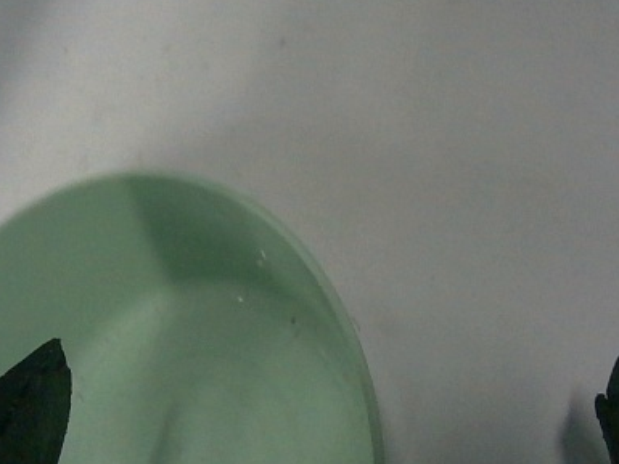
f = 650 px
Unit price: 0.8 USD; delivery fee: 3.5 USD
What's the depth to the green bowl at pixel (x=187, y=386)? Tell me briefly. Roughly 163 mm from the viewpoint.
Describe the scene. A round, pale green dish with a raised rim sits on a plain, light grey surface, cut off by the left and bottom edges of the view. A few tiny specks are visible in it, and it has no other obvious contents. Dark gripper tips poke in at the lower left and lower right.
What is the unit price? The unit price is 0.8 USD.
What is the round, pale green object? It looks like a bowl or a shallow dish.
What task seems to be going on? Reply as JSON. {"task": "unclear; the gripper is open near a dish, possibly about to grasp it"}
